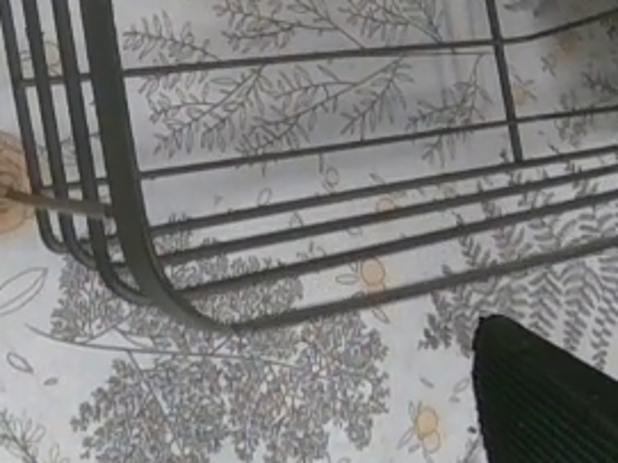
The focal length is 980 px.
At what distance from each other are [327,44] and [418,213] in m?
0.072

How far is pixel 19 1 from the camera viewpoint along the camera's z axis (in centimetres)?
28.2

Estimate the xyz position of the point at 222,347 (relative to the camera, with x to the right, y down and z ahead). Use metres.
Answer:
(-0.029, 0.037, 0.317)

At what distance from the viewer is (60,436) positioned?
0.282 meters

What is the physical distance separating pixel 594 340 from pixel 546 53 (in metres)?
0.123

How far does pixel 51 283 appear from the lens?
28.3cm

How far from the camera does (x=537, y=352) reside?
0.127 meters

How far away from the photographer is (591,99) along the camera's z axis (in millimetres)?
439

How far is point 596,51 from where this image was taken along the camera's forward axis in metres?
0.443

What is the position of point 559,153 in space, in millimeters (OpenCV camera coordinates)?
(104, -33, 424)

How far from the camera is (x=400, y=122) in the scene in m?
0.370

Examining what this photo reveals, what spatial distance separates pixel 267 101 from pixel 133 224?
0.537 feet

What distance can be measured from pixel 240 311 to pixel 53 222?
0.072 m

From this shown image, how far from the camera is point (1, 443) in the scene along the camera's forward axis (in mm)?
271

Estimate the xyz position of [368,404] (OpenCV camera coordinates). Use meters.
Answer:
(0.020, 0.061, 0.352)

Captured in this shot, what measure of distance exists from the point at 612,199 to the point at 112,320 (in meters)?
0.241

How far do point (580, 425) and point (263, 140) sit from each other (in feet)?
0.771

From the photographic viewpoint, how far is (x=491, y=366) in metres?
0.142
